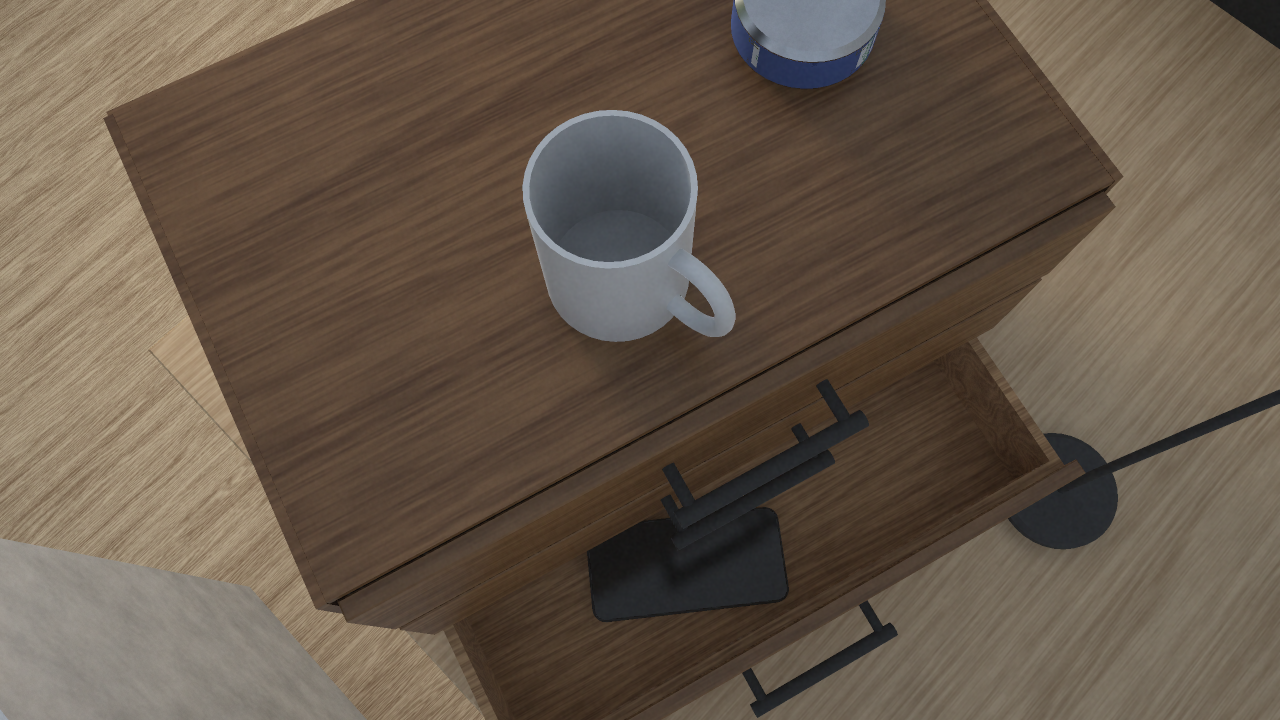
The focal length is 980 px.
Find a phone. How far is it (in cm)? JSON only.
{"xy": [690, 574], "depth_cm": 80.4}
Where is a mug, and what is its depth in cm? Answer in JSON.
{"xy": [616, 215], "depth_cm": 54.5}
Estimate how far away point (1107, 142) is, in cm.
105.9
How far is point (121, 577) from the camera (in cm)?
125.5
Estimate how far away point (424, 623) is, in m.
0.626
